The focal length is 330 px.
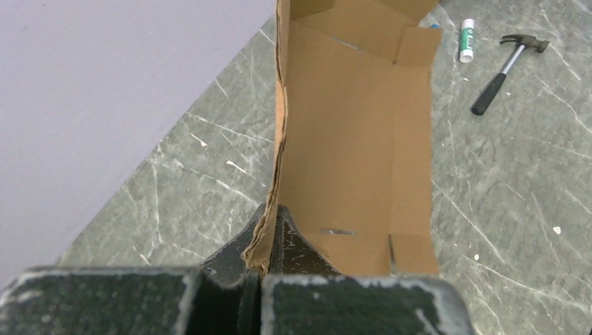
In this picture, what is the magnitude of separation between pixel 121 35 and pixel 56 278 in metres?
0.57

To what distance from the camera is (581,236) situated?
41.8 centimetres

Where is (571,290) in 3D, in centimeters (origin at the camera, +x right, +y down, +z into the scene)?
(33.6, 14.9, 39.7)

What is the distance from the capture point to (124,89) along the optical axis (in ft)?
1.80

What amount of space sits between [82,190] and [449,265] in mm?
616

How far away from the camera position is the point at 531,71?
0.53 m

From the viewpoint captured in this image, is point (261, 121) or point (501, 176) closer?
point (501, 176)

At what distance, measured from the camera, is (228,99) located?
2.144 ft

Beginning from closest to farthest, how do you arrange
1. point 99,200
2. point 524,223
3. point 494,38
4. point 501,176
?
point 524,223 → point 501,176 → point 494,38 → point 99,200

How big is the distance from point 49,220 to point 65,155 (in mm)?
129

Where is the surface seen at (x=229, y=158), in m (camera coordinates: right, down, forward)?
(-0.122, -0.017, 0.595)

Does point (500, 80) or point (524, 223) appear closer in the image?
point (524, 223)

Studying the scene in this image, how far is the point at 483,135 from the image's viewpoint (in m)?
0.50

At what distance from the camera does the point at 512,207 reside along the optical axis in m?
0.45

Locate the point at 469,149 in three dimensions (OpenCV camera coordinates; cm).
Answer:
(26.3, -2.7, 49.8)

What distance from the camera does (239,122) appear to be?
623mm

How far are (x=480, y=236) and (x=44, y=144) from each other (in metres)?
0.65

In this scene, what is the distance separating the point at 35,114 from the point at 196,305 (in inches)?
22.39

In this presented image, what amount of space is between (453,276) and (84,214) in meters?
0.64

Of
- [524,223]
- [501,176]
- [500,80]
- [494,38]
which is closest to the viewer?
[524,223]

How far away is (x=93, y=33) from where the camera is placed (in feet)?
1.54

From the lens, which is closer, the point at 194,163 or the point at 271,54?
the point at 194,163

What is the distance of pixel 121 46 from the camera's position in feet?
1.68
